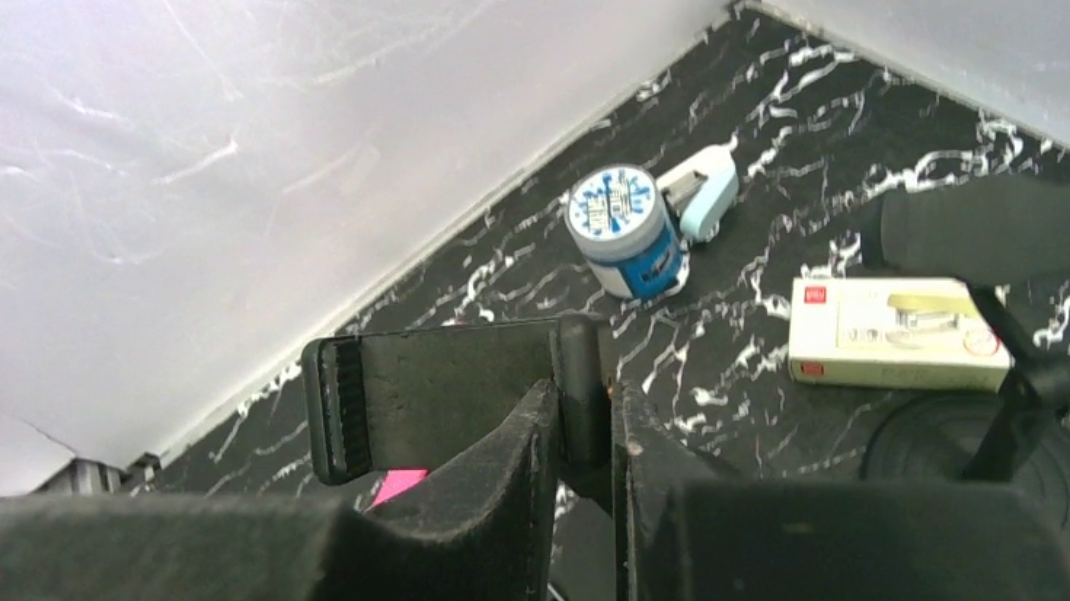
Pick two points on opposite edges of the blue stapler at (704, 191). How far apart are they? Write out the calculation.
Physical size ~ 5.2 cm
Endpoints: (689, 159), (719, 220)
Apparent size = sqrt((719 - 689)**2 + (220 - 159)**2) = 68 px
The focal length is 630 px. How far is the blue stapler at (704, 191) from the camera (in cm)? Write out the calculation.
Distance = focal length * physical size / apparent size = 630 * 5.2 / 68 = 48.2 cm
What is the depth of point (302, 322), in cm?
54.8
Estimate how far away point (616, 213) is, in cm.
40.2
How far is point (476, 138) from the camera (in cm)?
56.7
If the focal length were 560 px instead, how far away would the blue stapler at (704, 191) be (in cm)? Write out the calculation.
Distance = focal length * physical size / apparent size = 560 * 5.2 / 68 = 42.8 cm
